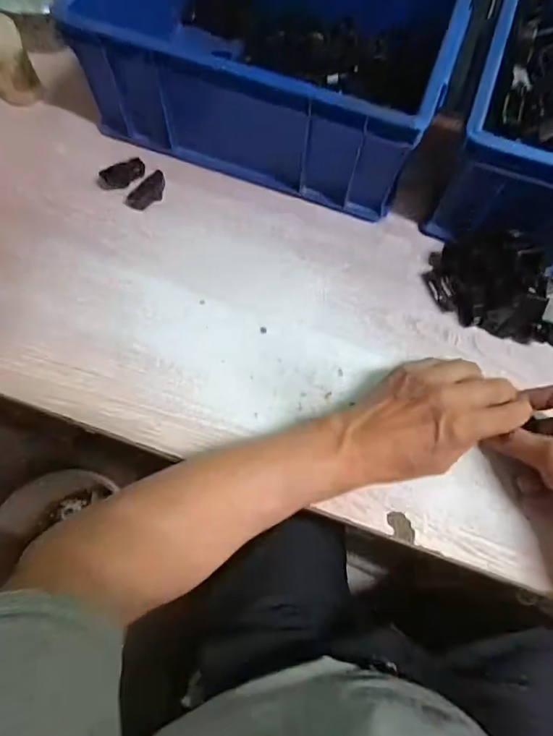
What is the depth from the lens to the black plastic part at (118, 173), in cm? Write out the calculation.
Edge pixels: (99, 186), (144, 163)
Physical size across the view ≈ 5.3 cm
Size in pixels = √((144 − 99)² + (186 − 163)²) = 51 px
Focal length ≈ 470 px
Distance from the camera = focal length × physical size / size in pixels = 470 × 5.3 / 51 = 48.8 cm
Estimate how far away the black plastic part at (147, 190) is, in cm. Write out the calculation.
Edge pixels: (127, 206), (162, 172)
Physical size across the view ≈ 5.1 cm
Size in pixels = √((162 − 127)² + (206 − 172)²) = 49 px
Distance from the camera = focal length × physical size / size in pixels = 470 × 5.1 / 49 = 48.9 cm
